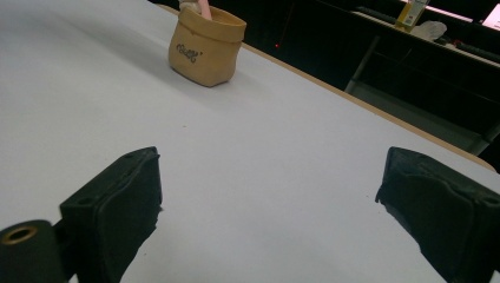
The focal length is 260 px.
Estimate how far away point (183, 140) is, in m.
0.22
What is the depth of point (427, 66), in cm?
140.9
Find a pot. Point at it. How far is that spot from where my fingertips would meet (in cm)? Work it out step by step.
Where the fingertips would meet: pixel (269, 156), depth ≈ 11.2 cm
Pot: pixel (205, 46), depth ≈ 28.4 cm
Forward = object depth − fingertip depth = 28.4 − 11.2 = 17.2 cm
Right of the fingertips ≈ -5.7 cm
Down from the fingertips ≈ -11.2 cm
Distance = √(forward² + right² + down²) = √(17.2² + (-5.7)² + (-11.2)²) = 21.3 cm
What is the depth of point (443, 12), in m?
1.24
